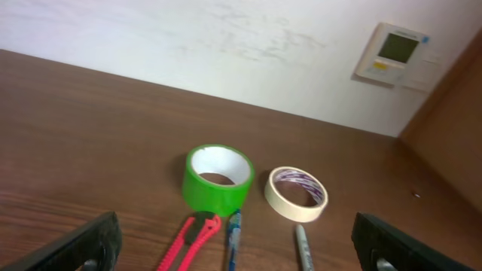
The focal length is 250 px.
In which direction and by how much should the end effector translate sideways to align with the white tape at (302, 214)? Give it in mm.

84 millimeters to the right.

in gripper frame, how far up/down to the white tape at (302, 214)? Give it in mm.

163 millimeters down.

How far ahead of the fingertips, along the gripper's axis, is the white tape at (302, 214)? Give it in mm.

184 millimeters.

